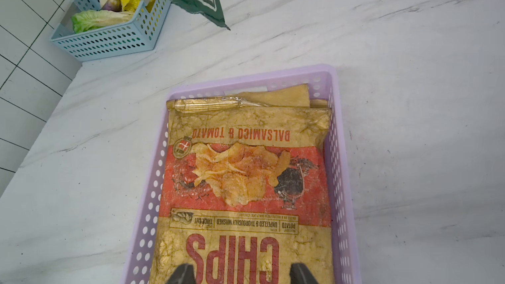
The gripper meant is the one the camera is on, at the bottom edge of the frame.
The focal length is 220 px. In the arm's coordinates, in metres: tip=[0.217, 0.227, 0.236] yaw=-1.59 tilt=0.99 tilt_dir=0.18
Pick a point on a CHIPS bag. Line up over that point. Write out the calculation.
CHIPS bag: pixel (244, 212)
Going straight down, the gripper lands at: (293, 278)
Error right in the picture ≈ -0.046 m
Error up in the picture ≈ 0.065 m
Picture right, in the arm's axes = (cos(yaw), sin(yaw)) = (cos(-1.59), sin(-1.59)) = (-0.019, -1.000)
Picture up, in the arm's axes = (-sin(yaw), cos(yaw)) = (1.000, -0.019)
Move = error right * picture right + error up * picture up = -0.046 * (-0.019, -1.000) + 0.065 * (1.000, -0.019) = (0.066, 0.045) m
Target = tip + move = (0.217, 0.227) + (0.066, 0.045) = (0.283, 0.272) m
Length of the move = sqrt(0.066^2 + 0.045^2) = 0.080 m
Lined up to begin with (within 0.02 m)? 0.080 >= 0.02, so no
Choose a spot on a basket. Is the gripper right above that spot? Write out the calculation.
Basket: pixel (319, 75)
Going straight down, the gripper lands at: (293, 278)
Error right in the picture ≈ 0.066 m
Error up in the picture ≈ 0.223 m
Picture right, in the arm's axes = (cos(yaw), sin(yaw)) = (cos(-1.59), sin(-1.59)) = (-0.019, -1.000)
Picture up, in the arm's axes = (-sin(yaw), cos(yaw)) = (1.000, -0.019)
Move = error right * picture right + error up * picture up = 0.066 * (-0.019, -1.000) + 0.223 * (1.000, -0.019) = (0.222, -0.070) m
Target = tip + move = (0.217, 0.227) + (0.222, -0.070) = (0.439, 0.157) m
Length of the move = sqrt(0.222^2 + (-0.070)^2) = 0.233 m
Lined up (within 0.02 m)? 0.233 >= 0.02, so no
